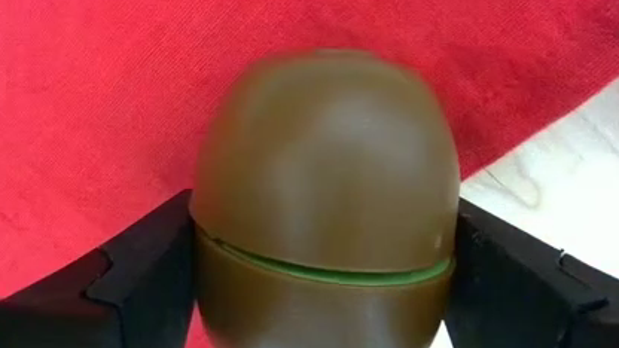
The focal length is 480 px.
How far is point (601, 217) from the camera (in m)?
0.113
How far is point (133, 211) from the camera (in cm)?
11.5
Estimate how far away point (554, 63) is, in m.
0.100
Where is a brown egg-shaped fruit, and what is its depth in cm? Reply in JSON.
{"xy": [325, 197], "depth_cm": 7.5}
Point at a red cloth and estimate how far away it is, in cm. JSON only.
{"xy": [18, 64], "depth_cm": 11.0}
